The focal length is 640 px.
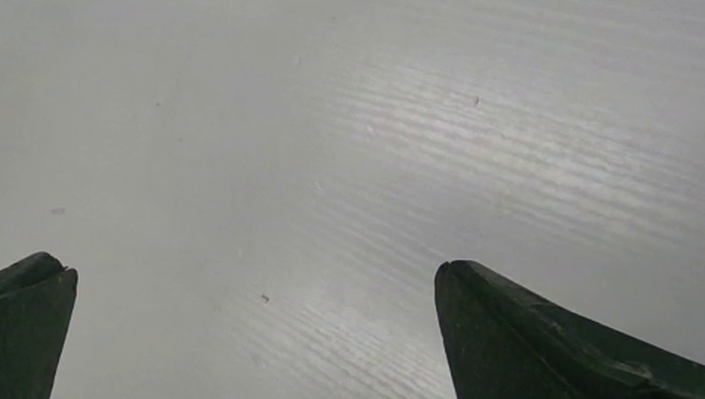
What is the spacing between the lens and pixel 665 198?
23.6cm

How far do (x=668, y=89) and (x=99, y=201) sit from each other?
0.27 metres

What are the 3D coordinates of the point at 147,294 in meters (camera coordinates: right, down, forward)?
(-0.104, 0.048, 0.313)

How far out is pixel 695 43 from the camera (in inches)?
9.37

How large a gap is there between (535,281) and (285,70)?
14.3 cm

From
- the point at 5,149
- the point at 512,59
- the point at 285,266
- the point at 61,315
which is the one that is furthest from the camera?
the point at 5,149

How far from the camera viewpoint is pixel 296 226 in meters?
0.29

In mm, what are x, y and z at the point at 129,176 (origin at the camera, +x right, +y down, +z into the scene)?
(-119, -12, 326)

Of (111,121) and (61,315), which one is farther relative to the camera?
(111,121)

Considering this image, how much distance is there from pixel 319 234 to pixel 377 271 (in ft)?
0.10

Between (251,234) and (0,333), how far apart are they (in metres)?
0.19

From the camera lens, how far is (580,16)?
25.3cm

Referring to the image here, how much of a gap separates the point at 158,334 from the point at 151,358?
1.2 cm

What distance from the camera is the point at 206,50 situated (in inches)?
12.46

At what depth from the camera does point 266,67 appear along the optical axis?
302 millimetres

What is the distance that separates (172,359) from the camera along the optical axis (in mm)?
303

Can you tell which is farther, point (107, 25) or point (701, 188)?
point (107, 25)

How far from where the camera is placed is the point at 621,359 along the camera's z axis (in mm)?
91

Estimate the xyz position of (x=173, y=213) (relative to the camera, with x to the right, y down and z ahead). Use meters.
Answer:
(-0.090, 0.007, 0.312)

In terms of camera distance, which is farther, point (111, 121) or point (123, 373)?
point (111, 121)

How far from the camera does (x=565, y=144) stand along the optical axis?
0.25m

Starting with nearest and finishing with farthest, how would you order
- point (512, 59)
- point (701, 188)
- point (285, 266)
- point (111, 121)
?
point (701, 188) < point (512, 59) < point (285, 266) < point (111, 121)

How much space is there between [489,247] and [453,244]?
14mm
